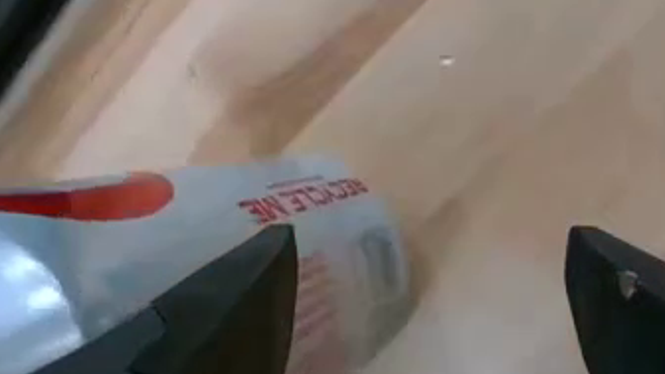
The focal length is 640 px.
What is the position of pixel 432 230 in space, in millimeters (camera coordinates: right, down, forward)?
(26, 11, 165)

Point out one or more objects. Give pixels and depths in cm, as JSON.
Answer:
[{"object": "white-and-red can", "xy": [42, 283], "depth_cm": 9.2}]

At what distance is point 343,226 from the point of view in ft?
0.451

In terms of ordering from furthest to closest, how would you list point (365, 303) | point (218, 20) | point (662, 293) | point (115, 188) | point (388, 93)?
point (218, 20)
point (388, 93)
point (365, 303)
point (115, 188)
point (662, 293)

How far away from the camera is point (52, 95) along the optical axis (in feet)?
0.732

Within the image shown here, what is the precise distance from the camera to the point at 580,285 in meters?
0.097

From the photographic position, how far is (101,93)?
213 mm

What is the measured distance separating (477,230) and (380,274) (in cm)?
3.1

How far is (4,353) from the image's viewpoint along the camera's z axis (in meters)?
0.088

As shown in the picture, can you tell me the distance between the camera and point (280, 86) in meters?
0.182

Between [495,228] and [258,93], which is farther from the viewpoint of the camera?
[258,93]

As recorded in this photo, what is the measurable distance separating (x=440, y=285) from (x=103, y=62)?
0.129 metres

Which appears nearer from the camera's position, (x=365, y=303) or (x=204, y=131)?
(x=365, y=303)

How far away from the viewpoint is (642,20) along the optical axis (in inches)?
5.40

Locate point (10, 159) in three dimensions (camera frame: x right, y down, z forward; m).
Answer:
(-0.113, -0.010, 0.235)

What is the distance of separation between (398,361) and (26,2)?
0.166 metres

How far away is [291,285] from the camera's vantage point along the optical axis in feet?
0.330

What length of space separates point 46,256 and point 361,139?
94mm
